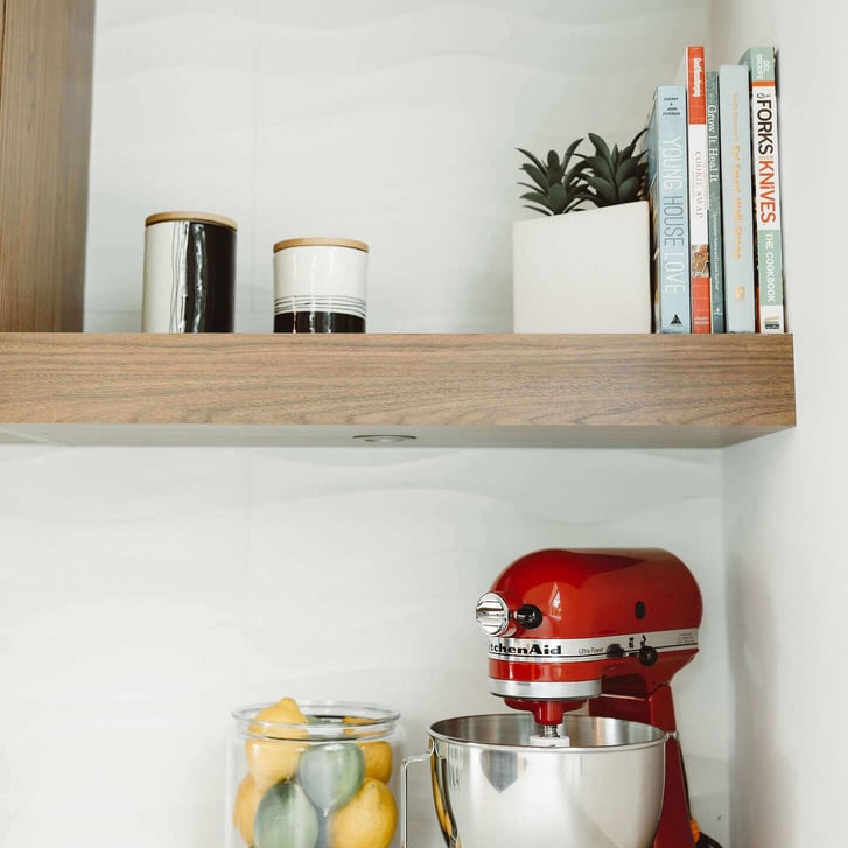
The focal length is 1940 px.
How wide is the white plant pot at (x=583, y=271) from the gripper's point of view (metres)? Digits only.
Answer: 0.12
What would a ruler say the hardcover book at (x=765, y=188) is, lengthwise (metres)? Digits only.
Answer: 0.24
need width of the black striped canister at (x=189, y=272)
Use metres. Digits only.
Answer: 0.08
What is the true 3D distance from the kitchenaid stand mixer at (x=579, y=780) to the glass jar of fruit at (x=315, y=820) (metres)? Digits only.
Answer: 0.24
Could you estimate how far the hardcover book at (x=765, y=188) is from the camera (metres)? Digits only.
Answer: 1.61
